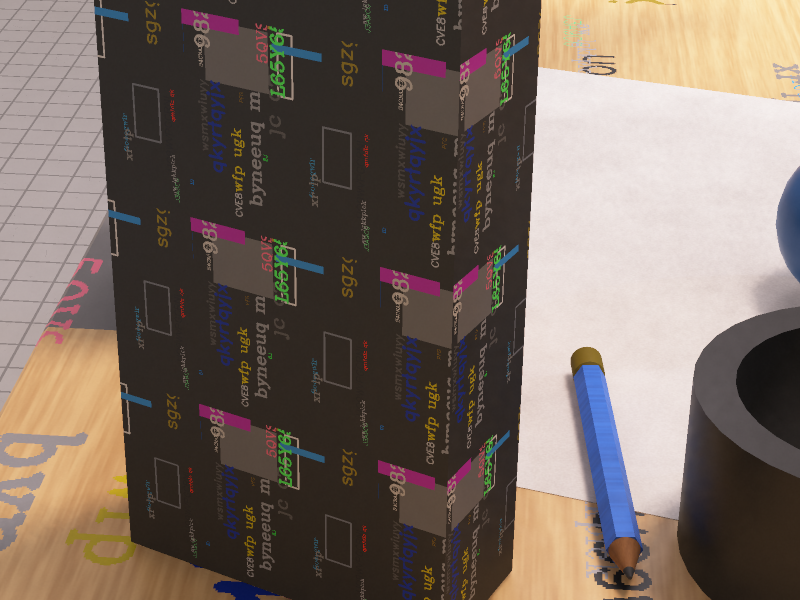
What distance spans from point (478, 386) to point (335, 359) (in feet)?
0.110

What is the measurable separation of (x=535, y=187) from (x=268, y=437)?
270 mm

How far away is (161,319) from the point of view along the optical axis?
0.437 m

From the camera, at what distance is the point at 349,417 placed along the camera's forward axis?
0.420 metres

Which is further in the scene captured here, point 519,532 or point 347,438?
point 519,532

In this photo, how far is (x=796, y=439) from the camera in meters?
0.503

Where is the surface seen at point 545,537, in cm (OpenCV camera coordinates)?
(3.9, 6.3, 48.1)

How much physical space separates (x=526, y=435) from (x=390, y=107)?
172 millimetres

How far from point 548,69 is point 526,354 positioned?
0.255m

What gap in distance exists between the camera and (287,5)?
1.249 ft

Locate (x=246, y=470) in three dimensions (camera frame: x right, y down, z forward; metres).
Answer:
(-0.038, 0.042, 0.443)

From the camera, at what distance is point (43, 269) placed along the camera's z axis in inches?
95.37

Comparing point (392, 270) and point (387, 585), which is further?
point (387, 585)

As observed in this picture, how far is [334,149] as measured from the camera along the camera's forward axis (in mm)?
390

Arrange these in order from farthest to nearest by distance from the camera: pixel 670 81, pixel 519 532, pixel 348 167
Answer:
pixel 670 81 > pixel 519 532 > pixel 348 167

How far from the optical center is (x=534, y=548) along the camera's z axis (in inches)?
18.76

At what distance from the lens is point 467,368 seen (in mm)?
407
